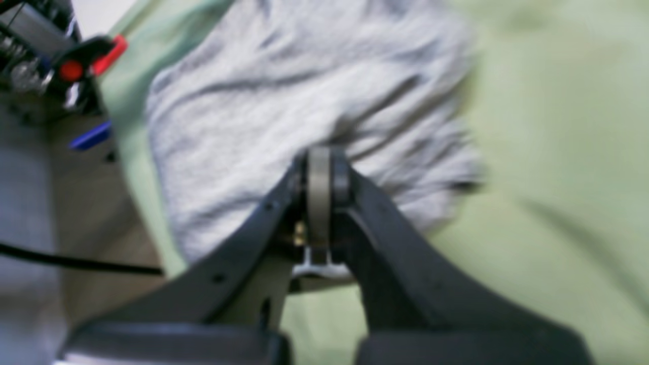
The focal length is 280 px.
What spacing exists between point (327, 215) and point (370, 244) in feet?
0.08

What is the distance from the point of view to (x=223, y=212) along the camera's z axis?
0.679 feet

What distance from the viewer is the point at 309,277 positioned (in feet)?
0.58

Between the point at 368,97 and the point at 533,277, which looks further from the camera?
the point at 368,97

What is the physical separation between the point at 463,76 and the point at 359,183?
0.442ft

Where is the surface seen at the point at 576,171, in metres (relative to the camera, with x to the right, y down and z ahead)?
(0.130, -0.006, 0.143)

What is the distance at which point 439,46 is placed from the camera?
19.2 cm

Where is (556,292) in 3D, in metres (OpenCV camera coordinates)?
(0.110, 0.052, 0.131)

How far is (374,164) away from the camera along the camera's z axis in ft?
0.58

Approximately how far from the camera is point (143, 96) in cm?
31.9

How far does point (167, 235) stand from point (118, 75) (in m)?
0.26

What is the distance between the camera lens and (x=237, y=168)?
21.4 centimetres

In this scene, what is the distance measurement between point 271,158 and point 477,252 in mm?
145

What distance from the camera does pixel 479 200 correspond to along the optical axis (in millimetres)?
156

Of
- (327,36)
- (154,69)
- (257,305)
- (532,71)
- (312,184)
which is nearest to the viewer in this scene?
(257,305)

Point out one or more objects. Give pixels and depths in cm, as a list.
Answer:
- T-shirt [284, 102]: 22.7 cm

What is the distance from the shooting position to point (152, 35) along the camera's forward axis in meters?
0.36

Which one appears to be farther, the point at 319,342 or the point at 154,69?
the point at 154,69
